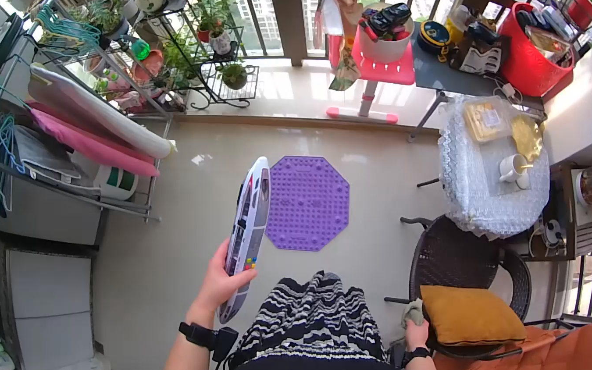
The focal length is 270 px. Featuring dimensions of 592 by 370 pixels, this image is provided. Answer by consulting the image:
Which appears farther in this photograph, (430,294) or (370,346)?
(430,294)

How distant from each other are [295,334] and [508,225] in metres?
0.864

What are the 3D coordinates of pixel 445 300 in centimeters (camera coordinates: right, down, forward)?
(47.8, 39.0, 72.4)

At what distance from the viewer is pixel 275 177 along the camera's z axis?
149.2cm

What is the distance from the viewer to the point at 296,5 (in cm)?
109.1

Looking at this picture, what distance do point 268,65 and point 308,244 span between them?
1084 millimetres

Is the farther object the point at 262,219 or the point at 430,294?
the point at 430,294

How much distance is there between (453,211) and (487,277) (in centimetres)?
40.5

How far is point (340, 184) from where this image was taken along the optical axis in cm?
146.3

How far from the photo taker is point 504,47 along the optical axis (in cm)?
78.3

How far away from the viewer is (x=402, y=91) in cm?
171.5

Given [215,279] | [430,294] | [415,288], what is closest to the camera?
[215,279]

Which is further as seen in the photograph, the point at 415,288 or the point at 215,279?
the point at 415,288

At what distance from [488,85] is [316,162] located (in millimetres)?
1006

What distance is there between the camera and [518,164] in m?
0.745

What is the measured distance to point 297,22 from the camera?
1.215m

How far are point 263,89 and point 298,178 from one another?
2.603ft

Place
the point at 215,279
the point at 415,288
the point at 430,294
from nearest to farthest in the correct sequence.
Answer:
the point at 215,279
the point at 415,288
the point at 430,294

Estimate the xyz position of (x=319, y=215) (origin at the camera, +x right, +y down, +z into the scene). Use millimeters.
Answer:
(125, 165, 1444)

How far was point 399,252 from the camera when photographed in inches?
53.27

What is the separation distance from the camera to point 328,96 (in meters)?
2.001

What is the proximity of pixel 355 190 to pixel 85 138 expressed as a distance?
59.27 inches

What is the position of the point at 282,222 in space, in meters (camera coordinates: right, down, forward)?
(-0.070, 0.201, 1.432)
